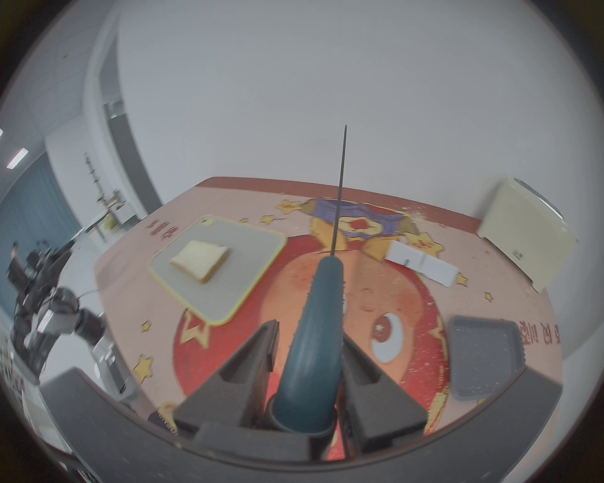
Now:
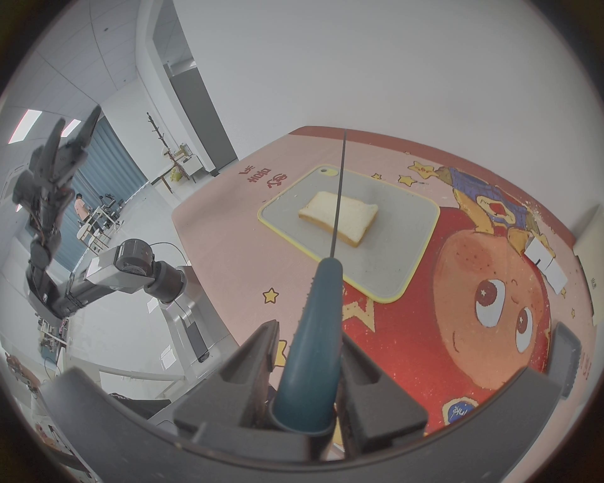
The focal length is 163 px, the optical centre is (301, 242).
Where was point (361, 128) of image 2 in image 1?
[253, 176]
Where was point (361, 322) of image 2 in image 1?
[198, 342]
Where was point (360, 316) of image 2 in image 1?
[198, 337]
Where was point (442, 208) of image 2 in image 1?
[290, 237]
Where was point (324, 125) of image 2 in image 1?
[226, 175]
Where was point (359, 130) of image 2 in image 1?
[252, 177]
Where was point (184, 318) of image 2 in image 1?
[107, 358]
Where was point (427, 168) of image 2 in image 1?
[294, 203]
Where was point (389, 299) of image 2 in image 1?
[220, 322]
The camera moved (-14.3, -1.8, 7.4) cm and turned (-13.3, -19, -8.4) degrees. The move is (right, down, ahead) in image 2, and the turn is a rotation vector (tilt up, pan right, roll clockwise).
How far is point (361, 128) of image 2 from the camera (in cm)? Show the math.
In image 1: (253, 176)
Lens distortion: too large to triangulate
Depth by eye ≈ 44.9 cm
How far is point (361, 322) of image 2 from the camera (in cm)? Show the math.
In image 1: (198, 342)
Lens distortion: too large to triangulate
Depth by eye ≈ 15.4 cm
